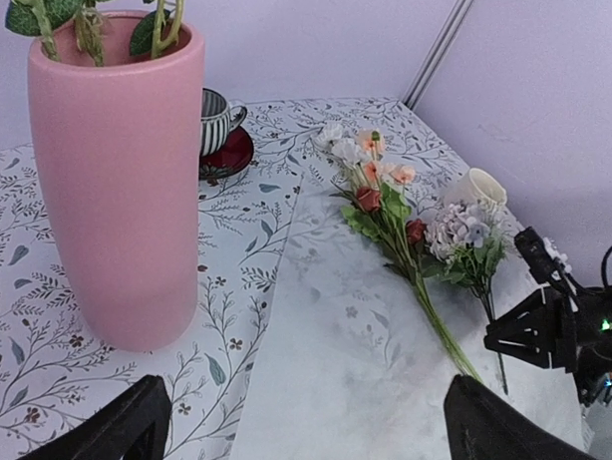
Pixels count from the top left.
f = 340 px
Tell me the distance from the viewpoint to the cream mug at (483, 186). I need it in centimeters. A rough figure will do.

58 centimeters

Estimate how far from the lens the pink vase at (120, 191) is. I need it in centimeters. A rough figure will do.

15 centimeters

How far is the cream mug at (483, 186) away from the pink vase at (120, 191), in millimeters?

611 millimeters

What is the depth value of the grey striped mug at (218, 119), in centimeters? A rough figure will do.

43 centimeters

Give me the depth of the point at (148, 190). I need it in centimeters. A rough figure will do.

16 centimeters

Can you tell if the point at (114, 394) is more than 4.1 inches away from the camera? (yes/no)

yes

